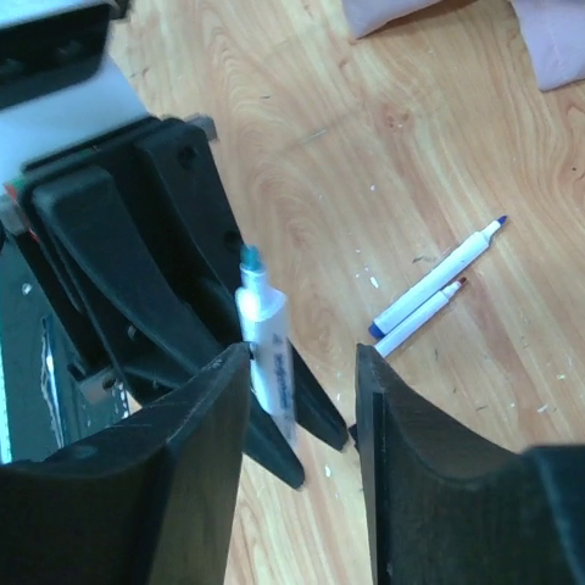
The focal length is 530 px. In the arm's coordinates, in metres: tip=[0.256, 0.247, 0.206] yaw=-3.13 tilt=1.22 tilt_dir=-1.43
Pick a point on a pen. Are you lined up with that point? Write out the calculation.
Pen: at (469, 250)
Spot straight below the gripper: (416, 418)
Offset right in the image ≈ 0.041 m
Offset up in the image ≈ 0.100 m
Image right, in the arm's axes = (cos(yaw), sin(yaw)) = (cos(-3.13), sin(-3.13)) = (-1.000, -0.012)
Image up, in the arm's axes = (-sin(yaw), cos(yaw)) = (0.012, -1.000)
Move = offset right × image right + offset up × image up = 0.041 × (-1.000, -0.012) + 0.100 × (0.012, -1.000) = (-0.040, -0.100) m
Target = tip + move = (0.256, 0.247) + (-0.040, -0.100) = (0.216, 0.147) m
Length of the move = √((-0.040)² + (-0.100)²) = 0.108 m
Lined up (within 0.02 m)? 0.108 ≥ 0.02, so no
